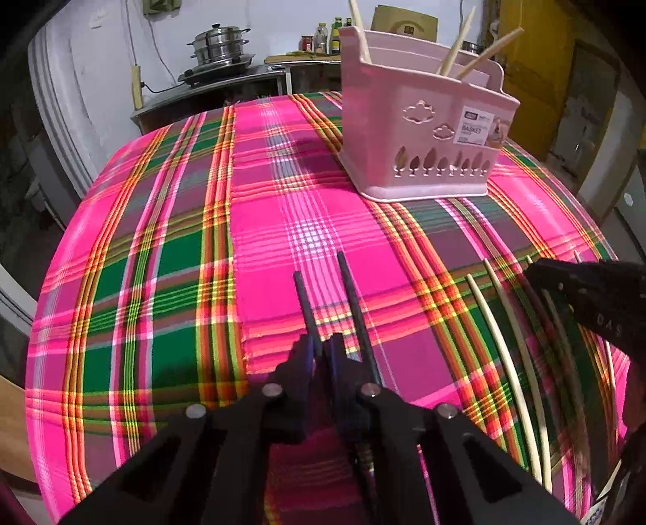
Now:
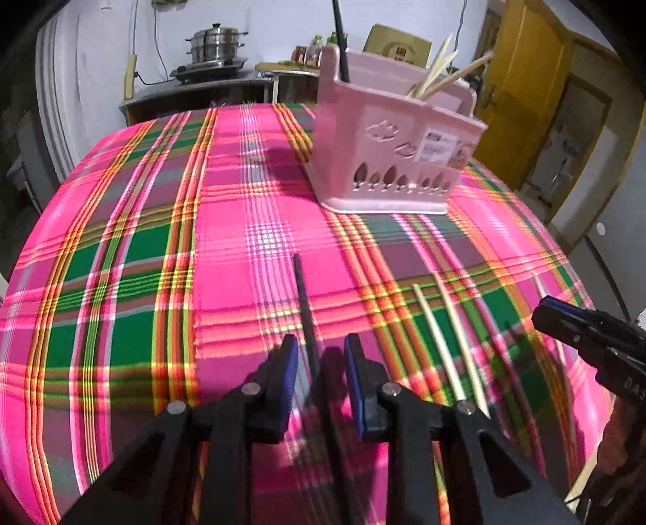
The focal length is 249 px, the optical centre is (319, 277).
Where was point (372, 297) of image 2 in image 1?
[428, 292]
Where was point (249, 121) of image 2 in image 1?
[270, 115]
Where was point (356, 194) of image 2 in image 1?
[397, 181]
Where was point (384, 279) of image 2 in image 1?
[437, 271]
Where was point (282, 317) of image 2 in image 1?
[336, 321]
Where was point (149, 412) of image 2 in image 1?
hidden
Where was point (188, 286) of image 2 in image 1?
[230, 297]
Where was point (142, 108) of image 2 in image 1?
[155, 116]
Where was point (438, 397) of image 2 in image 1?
[499, 394]
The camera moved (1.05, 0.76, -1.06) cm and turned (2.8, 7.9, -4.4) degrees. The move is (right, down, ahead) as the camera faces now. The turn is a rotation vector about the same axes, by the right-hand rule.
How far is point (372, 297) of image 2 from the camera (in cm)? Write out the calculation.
In image 1: (428, 292)
Lens distortion: too large to triangulate
Estimated depth ~ 16.1 cm
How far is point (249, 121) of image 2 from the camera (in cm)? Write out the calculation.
In image 1: (270, 115)
Lens distortion: too large to triangulate
Estimated depth ~ 33.9 cm
